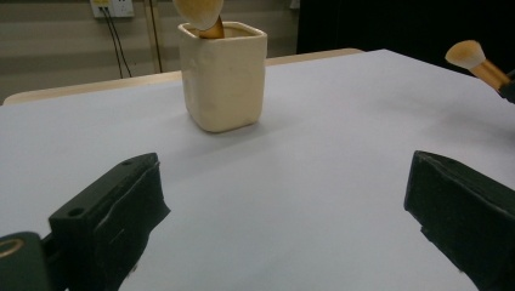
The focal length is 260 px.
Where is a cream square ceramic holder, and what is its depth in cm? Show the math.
Location: (224, 75)
Opposite edges: (182, 78), (264, 76)
Span in the image = sqrt((264 - 182)^2 + (78 - 76)^2) = 82 px
Actual span: about 9.4 cm
Depth = focal length * actual span / span in the image = 260 * 9.4 / 82 = 29.8 cm
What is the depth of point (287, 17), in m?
1.810
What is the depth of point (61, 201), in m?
0.219
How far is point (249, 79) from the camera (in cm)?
29.2
